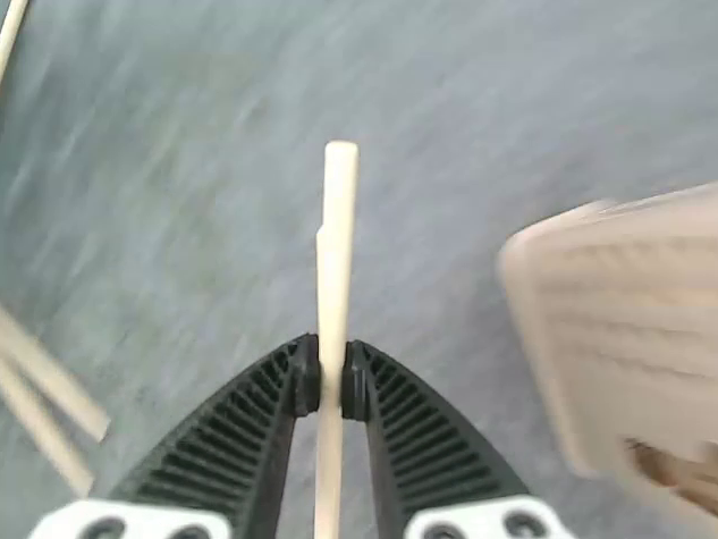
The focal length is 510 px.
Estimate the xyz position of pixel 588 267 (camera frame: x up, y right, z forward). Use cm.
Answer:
(0.1, 9.6, 21.1)

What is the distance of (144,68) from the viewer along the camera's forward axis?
0.249m

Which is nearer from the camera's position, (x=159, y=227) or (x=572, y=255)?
(x=572, y=255)

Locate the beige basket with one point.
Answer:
[633, 327]

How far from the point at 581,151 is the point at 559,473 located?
0.181m

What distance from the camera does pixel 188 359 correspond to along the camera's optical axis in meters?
0.254

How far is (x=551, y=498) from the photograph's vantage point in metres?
0.282

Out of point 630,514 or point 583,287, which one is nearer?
point 583,287

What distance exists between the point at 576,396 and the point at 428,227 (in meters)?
0.116

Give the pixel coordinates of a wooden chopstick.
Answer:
(336, 241)

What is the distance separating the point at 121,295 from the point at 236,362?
63mm

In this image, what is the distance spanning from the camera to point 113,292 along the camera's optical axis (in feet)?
0.815

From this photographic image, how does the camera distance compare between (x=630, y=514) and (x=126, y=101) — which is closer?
(x=126, y=101)

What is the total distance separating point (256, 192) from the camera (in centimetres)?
25.9

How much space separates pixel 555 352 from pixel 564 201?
3.36 inches

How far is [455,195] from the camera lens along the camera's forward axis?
276 mm

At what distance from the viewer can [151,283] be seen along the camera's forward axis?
0.251 m

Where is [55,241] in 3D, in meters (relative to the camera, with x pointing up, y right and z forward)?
(0.013, -0.142, 0.244)

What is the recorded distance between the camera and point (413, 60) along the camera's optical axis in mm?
271
